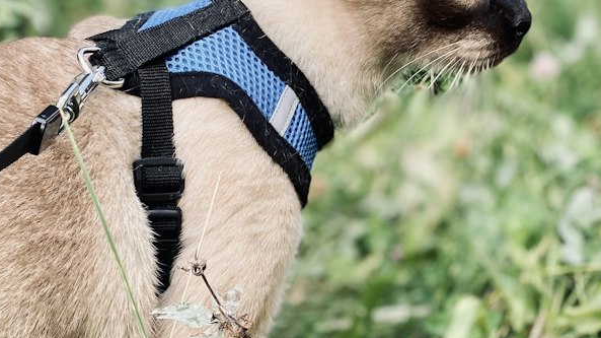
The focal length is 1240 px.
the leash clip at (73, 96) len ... 4.9 cm.
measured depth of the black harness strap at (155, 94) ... 55.2 cm.
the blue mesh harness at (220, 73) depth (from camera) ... 55.8 cm.
